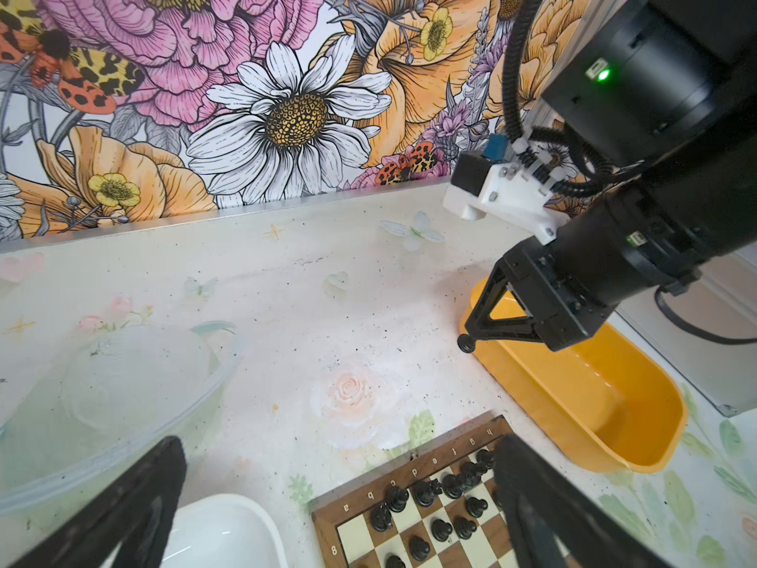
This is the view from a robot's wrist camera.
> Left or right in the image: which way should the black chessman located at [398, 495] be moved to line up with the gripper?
left
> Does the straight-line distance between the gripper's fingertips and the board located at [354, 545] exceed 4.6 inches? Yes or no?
yes
